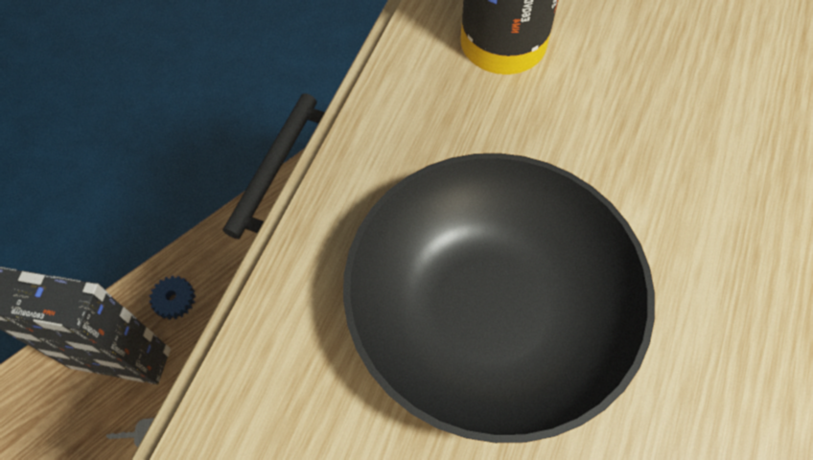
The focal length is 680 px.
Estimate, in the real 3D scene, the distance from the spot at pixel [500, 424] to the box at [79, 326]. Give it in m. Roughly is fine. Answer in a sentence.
As the crow flies, the spot at pixel [500, 424] to the box at [79, 326] is 0.37 m.
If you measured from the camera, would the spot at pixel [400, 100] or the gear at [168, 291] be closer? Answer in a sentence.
The nearer to the camera, of the spot at pixel [400, 100] and the gear at [168, 291], is the spot at pixel [400, 100].
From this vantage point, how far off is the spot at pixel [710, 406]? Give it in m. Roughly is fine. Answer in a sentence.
The scene depth at the spot at pixel [710, 406] is 0.29 m.
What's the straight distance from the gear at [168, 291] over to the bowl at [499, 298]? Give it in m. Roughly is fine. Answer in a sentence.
Going straight from the gear at [168, 291] to the bowl at [499, 298] covers 0.48 m.
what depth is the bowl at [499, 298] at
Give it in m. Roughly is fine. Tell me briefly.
The bowl at [499, 298] is at a depth of 0.31 m.
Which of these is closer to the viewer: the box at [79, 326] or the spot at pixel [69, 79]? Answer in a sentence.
Looking at the box at [79, 326] and the spot at pixel [69, 79], the camera sits closer to the box at [79, 326].
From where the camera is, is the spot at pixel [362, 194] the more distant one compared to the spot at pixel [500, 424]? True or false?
true
